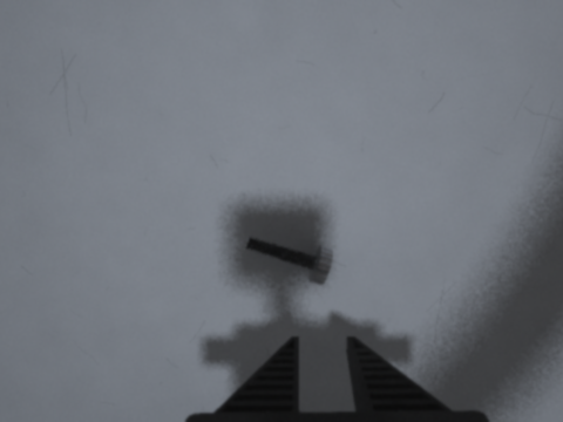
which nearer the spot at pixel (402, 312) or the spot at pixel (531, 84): The spot at pixel (531, 84)
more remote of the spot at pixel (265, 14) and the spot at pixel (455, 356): The spot at pixel (455, 356)
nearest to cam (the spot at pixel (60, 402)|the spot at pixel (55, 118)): The spot at pixel (55, 118)
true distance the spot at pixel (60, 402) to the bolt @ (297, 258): 16.9 centimeters
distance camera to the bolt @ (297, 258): 17.9 centimeters
